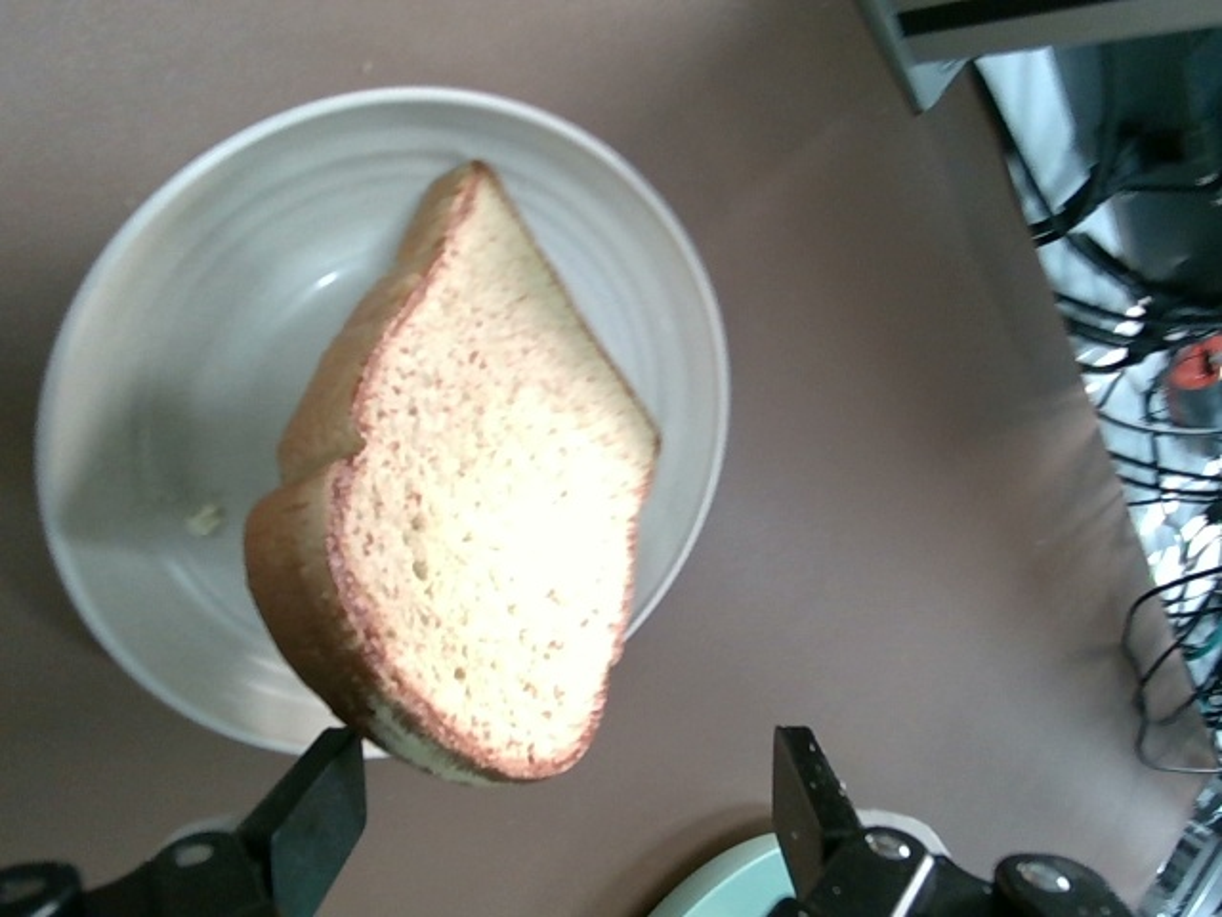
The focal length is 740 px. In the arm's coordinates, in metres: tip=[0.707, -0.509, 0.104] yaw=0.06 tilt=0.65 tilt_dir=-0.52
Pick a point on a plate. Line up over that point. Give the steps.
Plate: pixel (155, 383)
Going straight down, the gripper lands at: (547, 716)
Error right in the picture ≈ -0.060 m
Error up in the picture ≈ 0.070 m
Picture right, in the arm's axes = (cos(yaw), sin(yaw)) = (cos(0.06), sin(0.06)) = (0.998, 0.060)
Picture up, in the arm's axes = (-sin(yaw), cos(yaw)) = (-0.060, 0.998)
Move = error right * picture right + error up * picture up = -0.060 * (0.998, 0.060) + 0.070 * (-0.060, 0.998) = (-0.064, 0.066) m
New position = tip + move = (0.707, -0.509) + (-0.064, 0.066) = (0.643, -0.443) m
Distance to move = sqrt((-0.064)^2 + 0.066^2) = 0.092 m
Lined up before moving (within 0.02 m)? 0.092 >= 0.02, so no
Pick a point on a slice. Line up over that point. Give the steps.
Slice: pixel (480, 575)
Going straight down, the gripper lands at: (547, 716)
Error right in the picture ≈ -0.007 m
Error up in the picture ≈ 0.032 m
Picture right, in the arm's axes = (cos(yaw), sin(yaw)) = (cos(0.06), sin(0.06)) = (0.998, 0.060)
Picture up, in the arm's axes = (-sin(yaw), cos(yaw)) = (-0.060, 0.998)
Move = error right * picture right + error up * picture up = -0.007 * (0.998, 0.060) + 0.032 * (-0.060, 0.998) = (-0.009, 0.032) m
New position = tip + move = (0.707, -0.509) + (-0.009, 0.032) = (0.698, -0.477) m
Distance to move = sqrt((-0.009)^2 + 0.032^2) = 0.033 m
Lined up before moving (within 0.02 m)? 0.033 >= 0.02, so no
